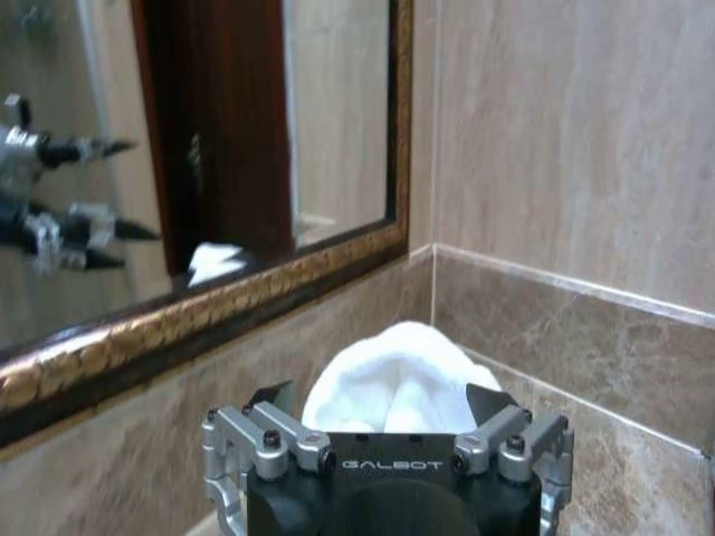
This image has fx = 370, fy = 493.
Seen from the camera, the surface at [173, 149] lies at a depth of 46.4 inches.
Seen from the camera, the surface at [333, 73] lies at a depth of 26.5 inches.
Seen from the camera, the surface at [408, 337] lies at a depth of 11.4 inches.
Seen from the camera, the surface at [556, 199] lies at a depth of 18.4 inches.
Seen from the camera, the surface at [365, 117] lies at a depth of 25.3 inches.
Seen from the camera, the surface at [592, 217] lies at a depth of 17.5 inches.
